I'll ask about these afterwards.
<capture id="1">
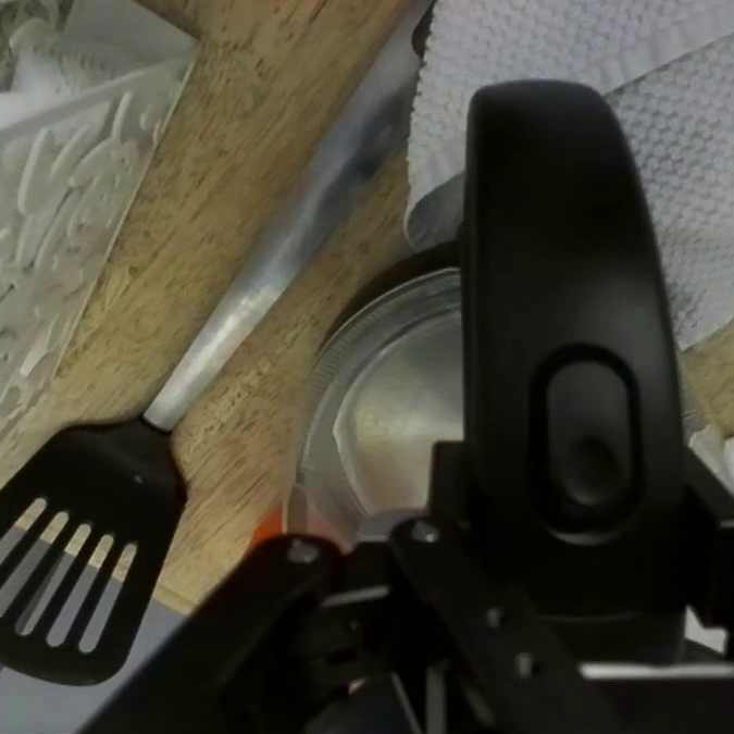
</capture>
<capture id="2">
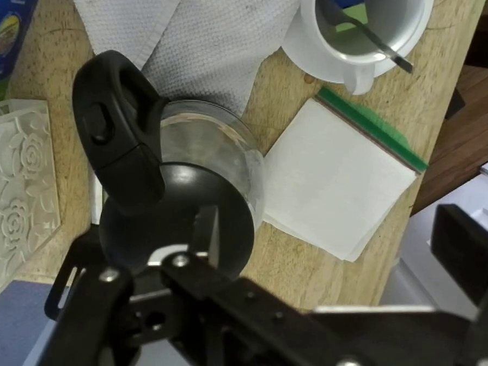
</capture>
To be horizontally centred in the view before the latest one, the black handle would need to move left.
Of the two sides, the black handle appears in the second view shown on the left.
